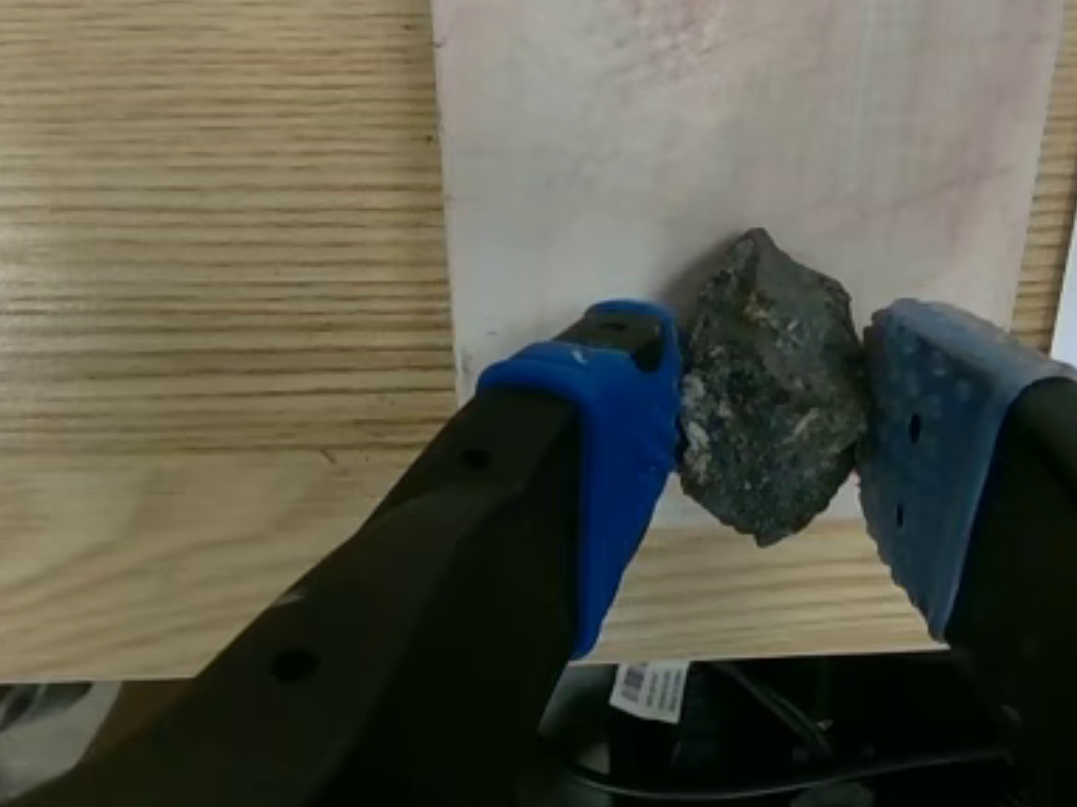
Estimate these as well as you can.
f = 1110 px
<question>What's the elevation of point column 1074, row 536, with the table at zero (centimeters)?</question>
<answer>Around 4.0 cm</answer>
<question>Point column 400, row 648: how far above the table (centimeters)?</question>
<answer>Around 5.5 cm</answer>
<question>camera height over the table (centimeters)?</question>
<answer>Around 11.7 cm</answer>
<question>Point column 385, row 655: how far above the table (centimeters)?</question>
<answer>Around 5.6 cm</answer>
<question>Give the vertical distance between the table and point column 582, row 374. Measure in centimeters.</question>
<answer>Around 1.8 cm</answer>
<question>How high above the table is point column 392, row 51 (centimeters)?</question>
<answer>Around 0.0 cm</answer>
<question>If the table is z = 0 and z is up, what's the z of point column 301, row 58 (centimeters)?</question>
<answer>Around 0.0 cm</answer>
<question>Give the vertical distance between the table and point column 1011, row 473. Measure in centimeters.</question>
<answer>Around 2.9 cm</answer>
